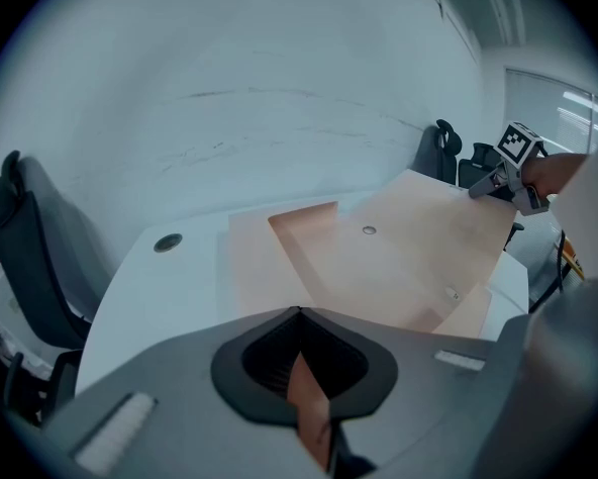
<question>Checking: how far is the point at 196,109 from my camera right now?
1) 2.4 inches
2) 1.2 inches
3) 9.8 inches
4) 4.9 inches</question>
<answer>3</answer>
<question>Find the distance between the point at 332,248 and the camera.
1) 5.6 inches
2) 10.6 inches</question>
<answer>2</answer>
<question>So how far away from us is the point at 193,211 in this picture?
1) 81.0 inches
2) 25.9 inches
3) 14.6 inches
4) 45.8 inches</question>
<answer>3</answer>
<question>Distance from camera to the point at 300,176 minus distance to the point at 191,179: what is it?
1) 4.8 inches
2) 2.7 inches</question>
<answer>1</answer>
<question>From where this photo was taken, how far away is the point at 197,145?
1) 16.8 inches
2) 11.6 inches</question>
<answer>2</answer>
<question>The point at 197,145 and the point at 193,211: distance?
1) 7.0 inches
2) 3.5 inches</question>
<answer>1</answer>
